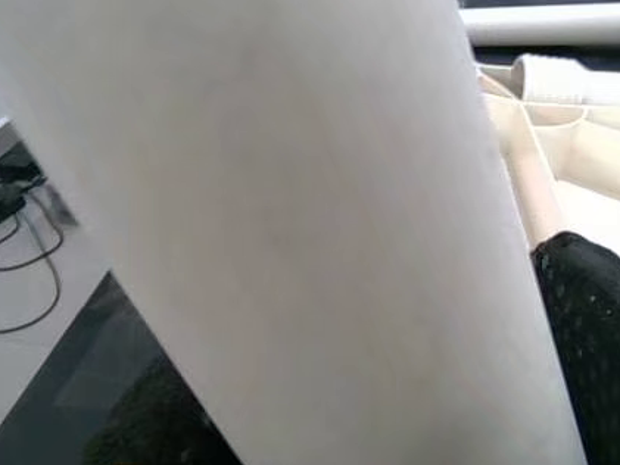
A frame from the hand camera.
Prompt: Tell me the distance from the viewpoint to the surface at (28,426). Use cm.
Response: 22

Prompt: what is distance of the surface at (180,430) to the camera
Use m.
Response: 0.07

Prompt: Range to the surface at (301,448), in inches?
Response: 2

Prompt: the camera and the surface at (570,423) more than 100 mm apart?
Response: No.

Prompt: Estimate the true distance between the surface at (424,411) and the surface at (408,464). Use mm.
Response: 6

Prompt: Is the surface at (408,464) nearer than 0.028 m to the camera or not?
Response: No.

